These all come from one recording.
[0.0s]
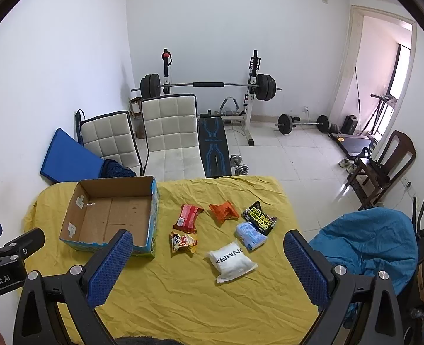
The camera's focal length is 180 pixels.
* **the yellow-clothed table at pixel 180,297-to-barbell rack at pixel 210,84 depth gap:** 132.4 centimeters.
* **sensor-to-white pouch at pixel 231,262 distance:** 45.5 centimeters.
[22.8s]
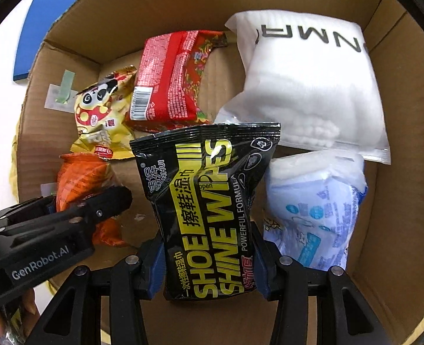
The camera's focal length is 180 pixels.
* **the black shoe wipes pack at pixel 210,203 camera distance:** 9.0 centimeters.
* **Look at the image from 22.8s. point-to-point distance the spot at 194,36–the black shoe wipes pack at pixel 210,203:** 12.5 centimeters.
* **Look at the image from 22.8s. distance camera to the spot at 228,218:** 9.2 centimeters.
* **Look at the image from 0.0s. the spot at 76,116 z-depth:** 88.9 centimeters.
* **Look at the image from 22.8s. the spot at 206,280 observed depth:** 9.9 centimeters.
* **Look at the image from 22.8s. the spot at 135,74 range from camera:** 13.7 centimeters.
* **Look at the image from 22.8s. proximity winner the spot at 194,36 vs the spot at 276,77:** The spot at 276,77.
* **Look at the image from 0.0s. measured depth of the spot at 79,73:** 83.8 centimeters.
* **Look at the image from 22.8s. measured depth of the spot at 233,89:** 13.7 centimeters.
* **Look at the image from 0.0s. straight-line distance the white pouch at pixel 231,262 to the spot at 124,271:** 33.0 centimeters.
